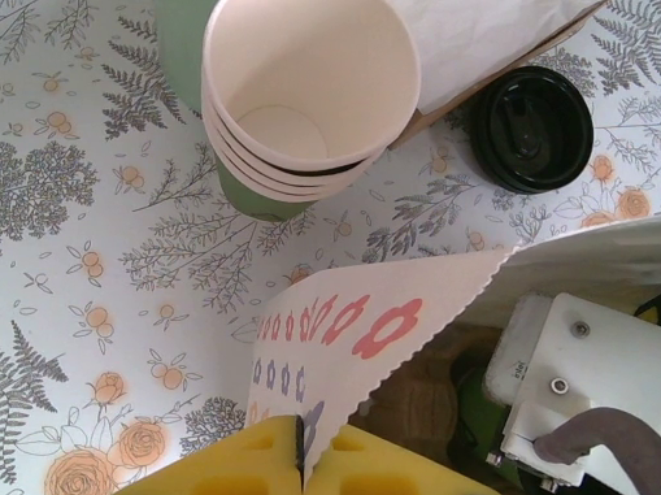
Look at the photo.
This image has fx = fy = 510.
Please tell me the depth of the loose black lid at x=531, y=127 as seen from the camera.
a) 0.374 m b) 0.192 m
a
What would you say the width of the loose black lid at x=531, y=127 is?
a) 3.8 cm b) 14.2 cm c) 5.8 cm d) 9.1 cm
d
